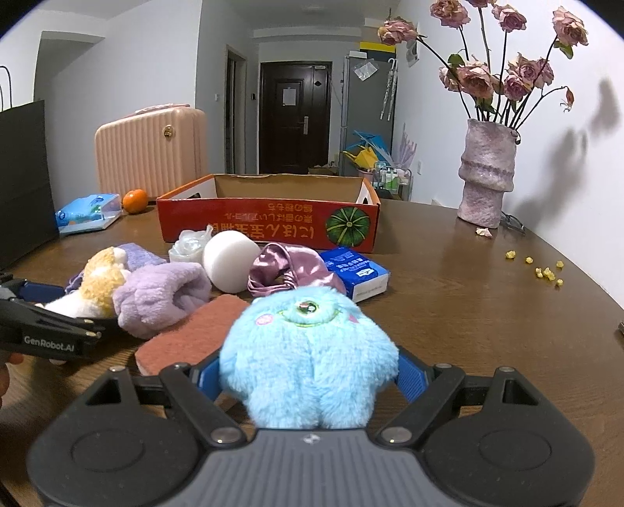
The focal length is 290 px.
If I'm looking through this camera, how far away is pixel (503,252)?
0.447 m
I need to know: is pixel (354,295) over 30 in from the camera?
no
